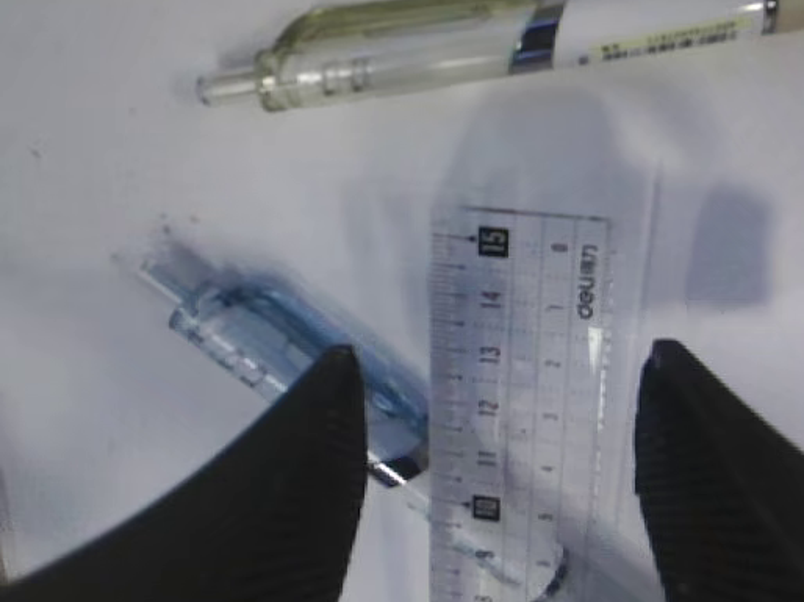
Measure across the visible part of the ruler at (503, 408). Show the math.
Actual span ≈ 3.1 cm
Edges: (430, 408), (601, 408)
Apparent span = 601 − 430 = 171 px
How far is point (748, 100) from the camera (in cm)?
13.1
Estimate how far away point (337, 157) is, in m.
0.138
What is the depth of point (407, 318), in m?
0.143
